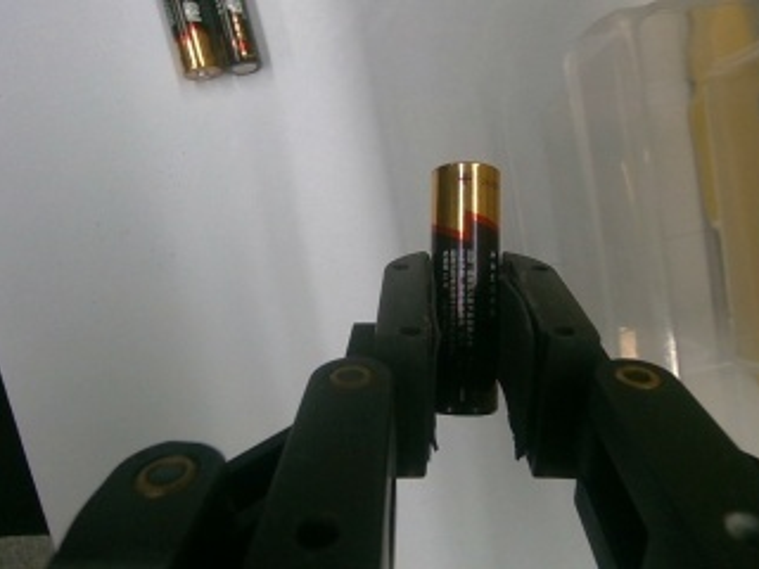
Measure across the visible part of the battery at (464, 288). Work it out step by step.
Real span ~ 1.1 cm
Edge pixels: (435, 288), (496, 288)
Span in pixels = 496 - 435 = 61 px
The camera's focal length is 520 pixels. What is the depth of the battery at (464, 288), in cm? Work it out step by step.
Depth = focal length * real span / span in pixels = 520 * 1.1 / 61 = 9.4 cm
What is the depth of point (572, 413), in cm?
7.7
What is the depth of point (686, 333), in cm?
23.4
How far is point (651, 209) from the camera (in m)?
0.227
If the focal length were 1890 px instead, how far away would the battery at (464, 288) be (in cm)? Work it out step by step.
Depth = focal length * real span / span in pixels = 1890 * 1.1 / 61 = 34.1 cm
